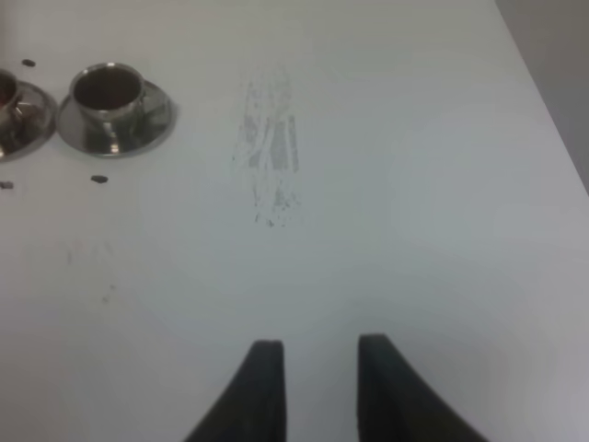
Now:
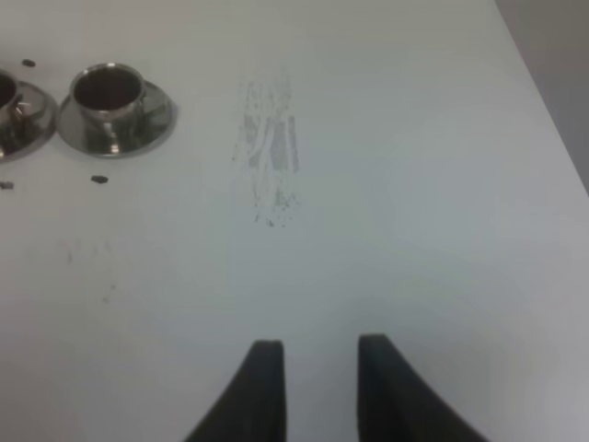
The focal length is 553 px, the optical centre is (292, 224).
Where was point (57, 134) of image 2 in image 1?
[57, 134]
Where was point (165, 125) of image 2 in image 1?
[165, 125]
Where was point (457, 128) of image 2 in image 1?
[458, 128]
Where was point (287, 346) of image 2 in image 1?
[287, 346]
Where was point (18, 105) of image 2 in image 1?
[18, 105]
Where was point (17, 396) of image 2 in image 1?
[15, 396]
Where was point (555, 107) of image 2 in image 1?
[556, 106]
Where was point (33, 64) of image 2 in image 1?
[33, 64]
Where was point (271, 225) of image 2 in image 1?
[271, 225]
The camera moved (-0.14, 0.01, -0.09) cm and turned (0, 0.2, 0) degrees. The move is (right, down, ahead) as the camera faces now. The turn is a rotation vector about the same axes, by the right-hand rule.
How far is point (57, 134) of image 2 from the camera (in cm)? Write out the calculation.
Match in image 1: (57, 134)
Lens distortion: small
With the camera's turn undone = (57, 134) rotated by (0, -0.2, 0) degrees = (55, 134)
Shift in x = 55 − 57 = -2 px, too small to triangulate
Depth by eye ≈ 46.8 cm
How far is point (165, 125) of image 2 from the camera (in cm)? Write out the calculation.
Match in image 1: (165, 125)
Lens distortion: small
With the camera's turn undone = (165, 125) rotated by (0, -0.2, 0) degrees = (163, 125)
Shift in x = 163 − 165 = -2 px, too small to triangulate
Depth by eye ≈ 47.2 cm
